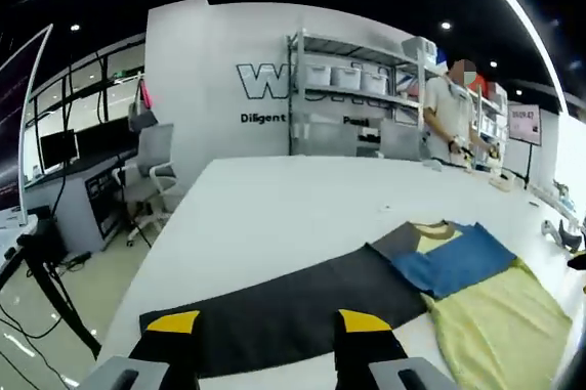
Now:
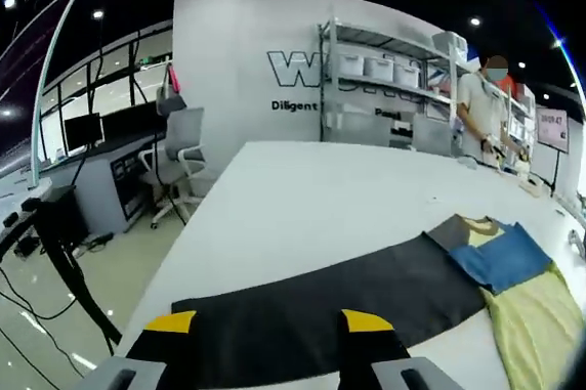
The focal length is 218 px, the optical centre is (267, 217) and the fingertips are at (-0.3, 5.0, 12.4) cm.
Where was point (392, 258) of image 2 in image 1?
[331, 271]
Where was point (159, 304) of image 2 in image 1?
[131, 315]
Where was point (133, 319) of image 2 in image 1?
[111, 330]
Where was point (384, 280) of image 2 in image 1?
[322, 291]
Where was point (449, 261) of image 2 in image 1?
[390, 270]
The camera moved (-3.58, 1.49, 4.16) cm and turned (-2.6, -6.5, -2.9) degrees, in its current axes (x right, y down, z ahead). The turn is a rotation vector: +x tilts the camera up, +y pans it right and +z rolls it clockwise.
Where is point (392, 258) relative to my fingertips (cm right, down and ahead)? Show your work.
Match in image 1: (331, 271)
Lens distortion: too large to triangulate
Estimated depth ≈ 22.0 cm
Right of the camera ≈ 14.6 cm
Down from the camera ≈ 4.8 cm
Offset = (right, down, depth) − fingertips = (14.6, 4.8, 22.0) − (-0.3, 5.0, 12.4) = (14.9, -0.2, 9.6) cm
Between the fingers? no
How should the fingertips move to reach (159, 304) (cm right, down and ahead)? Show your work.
Match in image 1: (131, 315)
Lens distortion: too large to triangulate
Estimated depth ≈ 17.6 cm
Right of the camera ≈ -10.3 cm
Down from the camera ≈ 8.3 cm
Offset = (right, down, depth) − fingertips = (-10.3, 8.3, 17.6) − (-0.3, 5.0, 12.4) = (-10.0, 3.3, 5.2) cm
Between the fingers? no
